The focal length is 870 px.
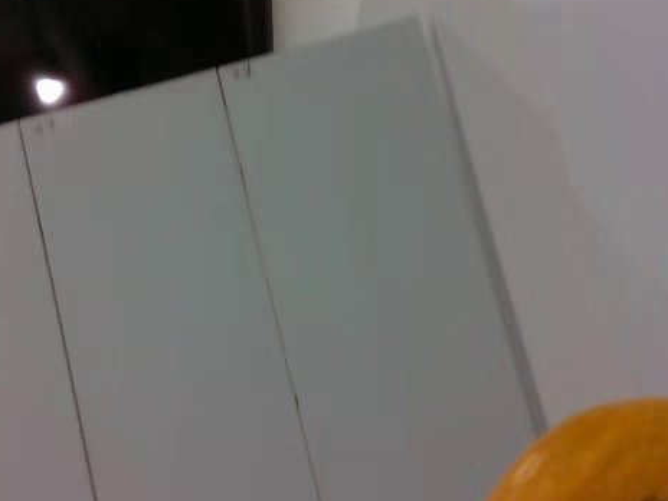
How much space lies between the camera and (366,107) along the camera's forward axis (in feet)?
4.78

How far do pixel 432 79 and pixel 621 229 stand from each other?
0.62m

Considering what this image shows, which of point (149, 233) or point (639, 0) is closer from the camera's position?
point (639, 0)

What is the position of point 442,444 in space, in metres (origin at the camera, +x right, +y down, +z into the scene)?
(0.173, 0.310, 1.403)

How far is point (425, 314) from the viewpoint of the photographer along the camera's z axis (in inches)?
55.96

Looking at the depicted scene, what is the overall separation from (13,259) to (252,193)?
1.404 feet

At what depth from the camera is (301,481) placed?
142.3 cm

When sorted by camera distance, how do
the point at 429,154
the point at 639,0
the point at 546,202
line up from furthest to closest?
the point at 429,154, the point at 546,202, the point at 639,0

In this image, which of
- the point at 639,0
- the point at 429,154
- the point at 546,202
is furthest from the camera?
the point at 429,154

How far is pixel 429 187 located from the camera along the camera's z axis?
1435 millimetres

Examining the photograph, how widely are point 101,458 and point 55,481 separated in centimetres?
8.5

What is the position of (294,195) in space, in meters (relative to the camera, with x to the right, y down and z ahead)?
(-0.066, -0.093, 1.456)

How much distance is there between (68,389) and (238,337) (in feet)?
0.99

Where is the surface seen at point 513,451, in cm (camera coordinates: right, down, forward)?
(28.1, 31.6, 138.8)

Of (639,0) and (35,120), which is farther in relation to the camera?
(35,120)

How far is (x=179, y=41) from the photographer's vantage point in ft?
13.71

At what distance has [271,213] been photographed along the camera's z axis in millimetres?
1456

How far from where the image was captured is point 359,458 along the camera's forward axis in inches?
55.76

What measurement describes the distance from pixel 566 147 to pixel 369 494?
2.283ft

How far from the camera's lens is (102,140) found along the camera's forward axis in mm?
1486

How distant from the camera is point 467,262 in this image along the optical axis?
55.93 inches

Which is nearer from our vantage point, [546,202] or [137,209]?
[546,202]

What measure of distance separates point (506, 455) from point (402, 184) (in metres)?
0.46
